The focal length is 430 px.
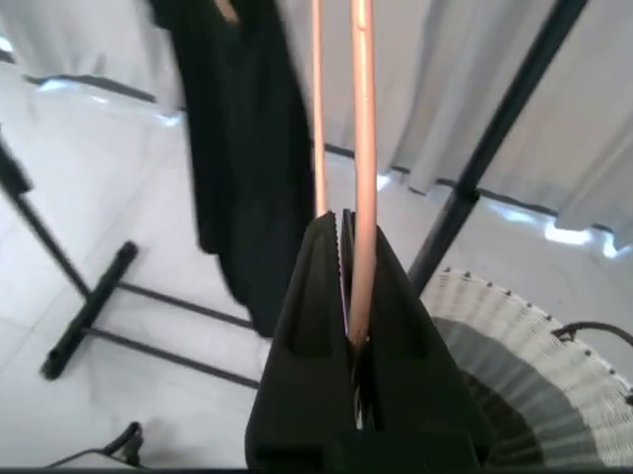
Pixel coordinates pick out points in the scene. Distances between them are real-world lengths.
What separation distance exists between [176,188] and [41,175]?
44.5 cm

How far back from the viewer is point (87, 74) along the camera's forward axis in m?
1.611

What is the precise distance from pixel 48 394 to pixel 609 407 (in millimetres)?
1164

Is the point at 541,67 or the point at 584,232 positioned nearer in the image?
the point at 541,67

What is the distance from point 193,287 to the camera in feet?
3.922

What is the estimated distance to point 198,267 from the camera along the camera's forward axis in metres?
1.234

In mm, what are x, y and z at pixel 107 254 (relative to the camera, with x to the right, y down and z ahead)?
(-614, 52, 1224)

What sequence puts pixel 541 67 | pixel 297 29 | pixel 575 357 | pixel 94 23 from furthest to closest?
1. pixel 94 23
2. pixel 297 29
3. pixel 575 357
4. pixel 541 67

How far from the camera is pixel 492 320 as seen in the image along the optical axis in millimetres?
809

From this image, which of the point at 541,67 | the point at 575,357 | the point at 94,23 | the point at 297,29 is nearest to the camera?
the point at 541,67

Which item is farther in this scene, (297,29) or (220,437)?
(297,29)

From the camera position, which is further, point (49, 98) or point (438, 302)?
point (49, 98)

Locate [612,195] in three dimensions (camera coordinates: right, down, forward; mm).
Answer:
(895, -126, 1302)

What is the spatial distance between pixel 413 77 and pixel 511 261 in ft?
2.100

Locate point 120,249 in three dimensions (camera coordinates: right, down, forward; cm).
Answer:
(-56.7, 3.6, 120.8)

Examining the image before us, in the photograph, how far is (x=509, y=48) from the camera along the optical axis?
1.073 meters

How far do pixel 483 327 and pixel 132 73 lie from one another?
58.57 inches

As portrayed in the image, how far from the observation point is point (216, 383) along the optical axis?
3.445 feet

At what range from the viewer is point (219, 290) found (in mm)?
1197

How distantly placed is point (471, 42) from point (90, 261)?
1185 mm

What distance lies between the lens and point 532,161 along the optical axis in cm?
132.6

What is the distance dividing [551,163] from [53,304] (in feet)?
4.915

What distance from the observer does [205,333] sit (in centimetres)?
112.1
